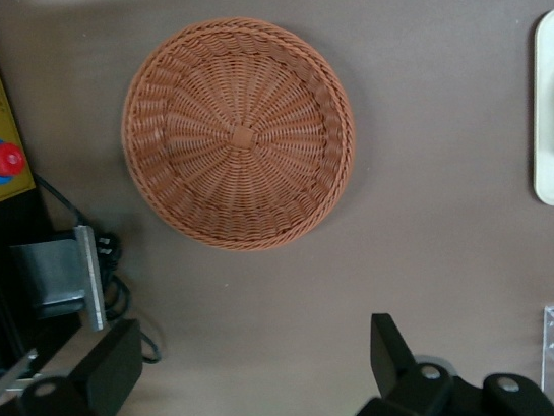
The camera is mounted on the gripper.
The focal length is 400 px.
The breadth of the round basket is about 29.2 centimeters.
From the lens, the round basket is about 53.2 centimeters away.
